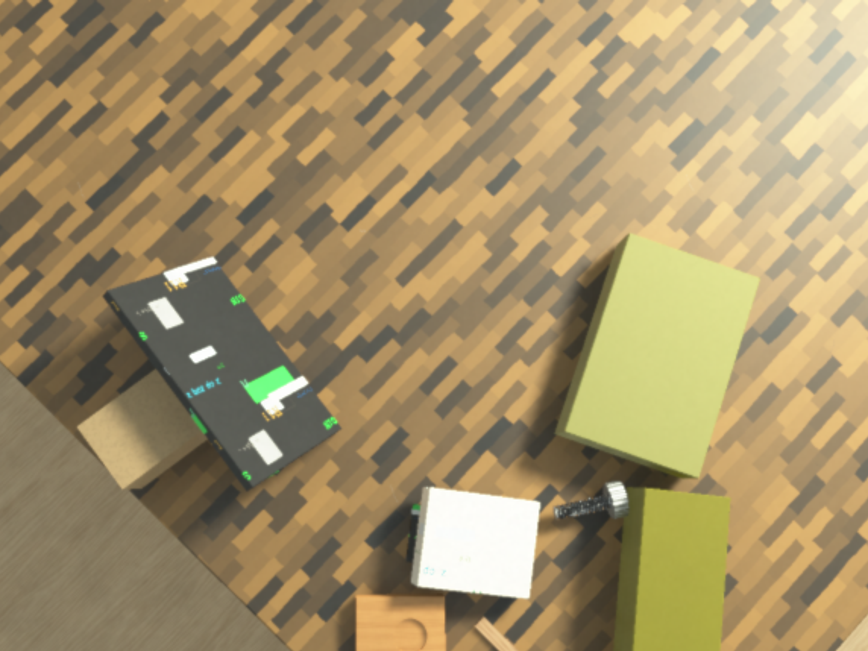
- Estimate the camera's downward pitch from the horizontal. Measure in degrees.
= 80
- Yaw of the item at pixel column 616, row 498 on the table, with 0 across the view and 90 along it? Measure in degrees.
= 12
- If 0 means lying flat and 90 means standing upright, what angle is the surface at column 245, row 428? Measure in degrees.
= 51
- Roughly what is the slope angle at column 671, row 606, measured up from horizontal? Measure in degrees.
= 0
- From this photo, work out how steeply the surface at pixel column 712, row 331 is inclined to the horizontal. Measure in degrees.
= 0
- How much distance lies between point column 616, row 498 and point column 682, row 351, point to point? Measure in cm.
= 13
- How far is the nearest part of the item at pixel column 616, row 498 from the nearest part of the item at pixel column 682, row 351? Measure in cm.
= 2
